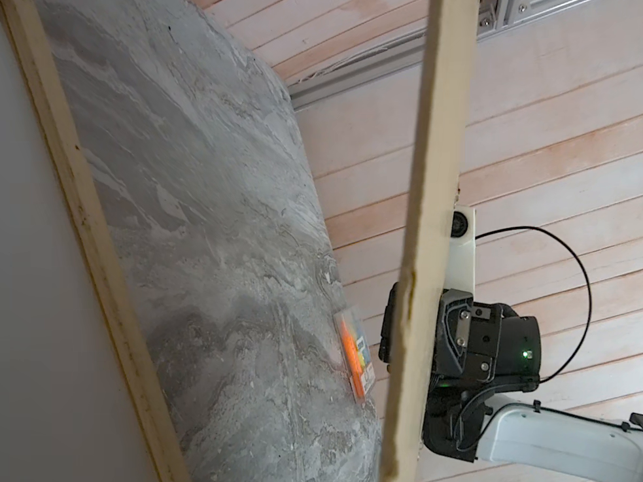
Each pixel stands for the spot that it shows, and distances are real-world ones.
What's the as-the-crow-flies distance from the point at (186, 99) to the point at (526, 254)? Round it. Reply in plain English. About 23 in, straight-line.
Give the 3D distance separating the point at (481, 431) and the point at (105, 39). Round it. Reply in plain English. The distance is about 18 in.
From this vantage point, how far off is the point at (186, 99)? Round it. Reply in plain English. About 18 in from the camera.
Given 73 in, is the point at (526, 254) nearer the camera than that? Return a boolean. True
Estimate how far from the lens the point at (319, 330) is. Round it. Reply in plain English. That's 24 in.
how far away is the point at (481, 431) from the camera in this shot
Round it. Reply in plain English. About 16 in.
